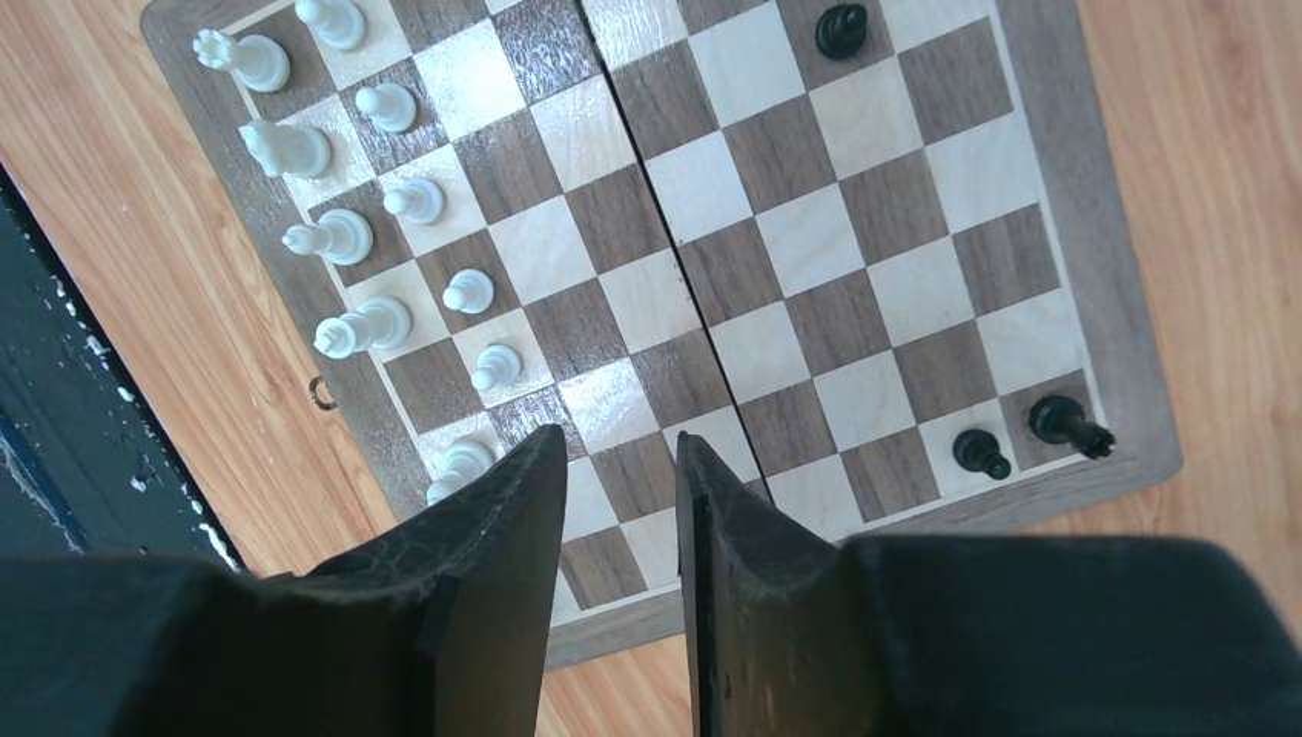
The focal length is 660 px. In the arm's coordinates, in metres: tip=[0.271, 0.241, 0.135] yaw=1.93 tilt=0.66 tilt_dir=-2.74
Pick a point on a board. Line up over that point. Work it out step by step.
Board: at (797, 241)
Spot straight below the gripper: (638, 359)
Offset right in the picture ≈ 0.055 m
Offset up in the picture ≈ 0.041 m
Picture right, in the arm's axes = (cos(yaw), sin(yaw)) = (cos(1.93), sin(1.93)) = (-0.352, 0.936)
Picture up, in the arm's axes = (-sin(yaw), cos(yaw)) = (-0.936, -0.352)
Move = offset right × picture right + offset up × picture up = 0.055 × (-0.352, 0.936) + 0.041 × (-0.936, -0.352) = (-0.058, 0.037) m
Target = tip + move = (0.271, 0.241) + (-0.058, 0.037) = (0.213, 0.278) m
Length of the move = √((-0.058)² + 0.037²) = 0.069 m
Lined up before the move (within 0.02 m)? 0.069 ≥ 0.02, so no
